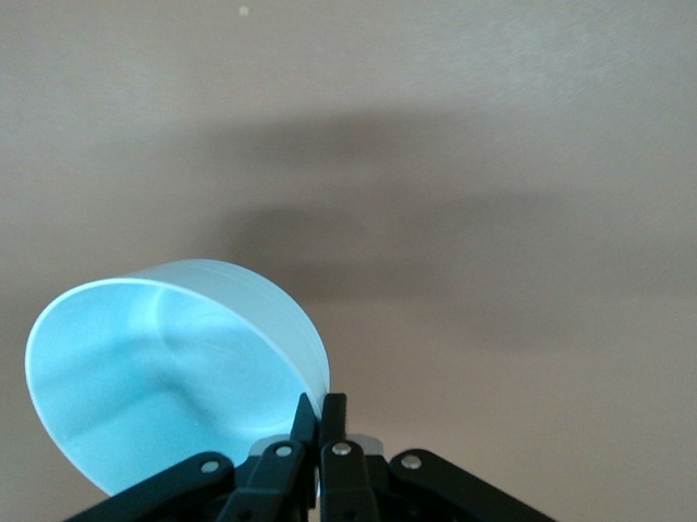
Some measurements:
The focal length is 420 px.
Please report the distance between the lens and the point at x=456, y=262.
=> 29.6 centimeters
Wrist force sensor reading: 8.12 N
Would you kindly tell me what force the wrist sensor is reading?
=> The wrist force sensor is reading 8.12 N.
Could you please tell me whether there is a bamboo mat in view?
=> No, there is no bamboo mat in view.
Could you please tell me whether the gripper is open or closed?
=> Almost fully closed
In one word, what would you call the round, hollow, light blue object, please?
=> Cup
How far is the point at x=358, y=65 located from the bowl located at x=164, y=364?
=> 20.7 centimeters
